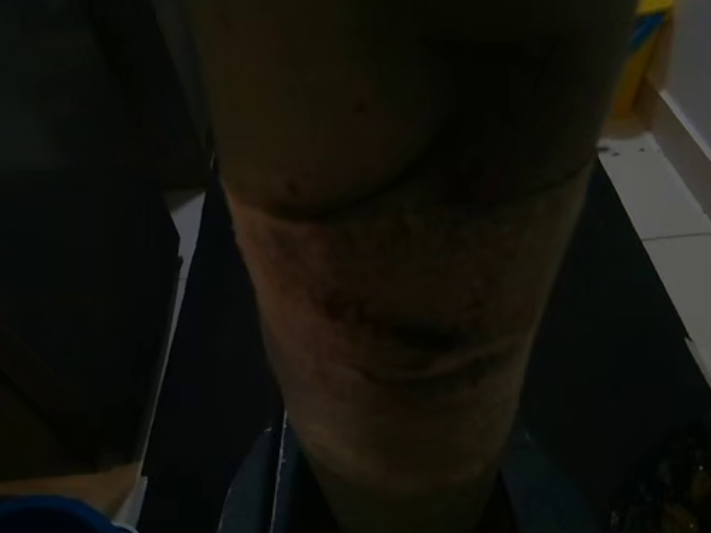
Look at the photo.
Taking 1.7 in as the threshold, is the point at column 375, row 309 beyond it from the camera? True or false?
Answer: True.
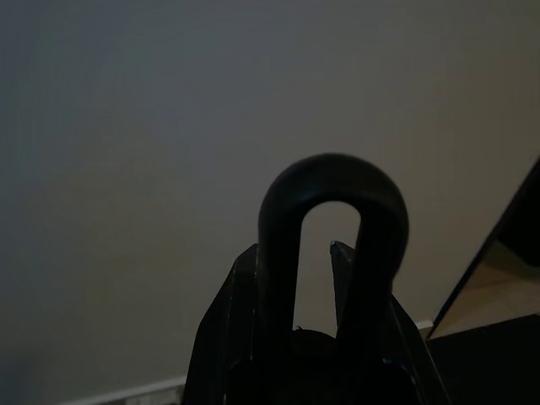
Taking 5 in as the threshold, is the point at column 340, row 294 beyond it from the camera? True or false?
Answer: False.
